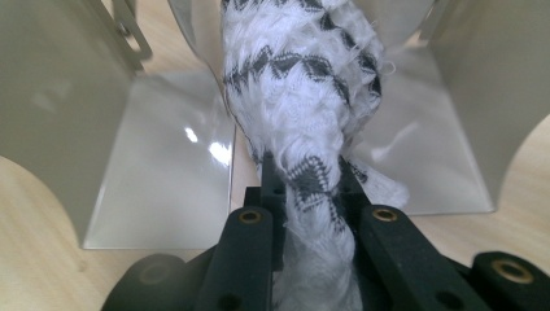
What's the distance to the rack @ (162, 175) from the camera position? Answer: Around 7.2 in.
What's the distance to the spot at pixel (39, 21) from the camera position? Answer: Around 5.7 in.
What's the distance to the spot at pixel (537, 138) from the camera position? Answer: Around 7.0 in.
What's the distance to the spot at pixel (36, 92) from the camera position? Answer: Around 5.6 in.
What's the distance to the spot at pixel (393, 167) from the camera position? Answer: Around 6.9 in.
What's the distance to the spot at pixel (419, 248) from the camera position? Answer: Around 2.4 in.
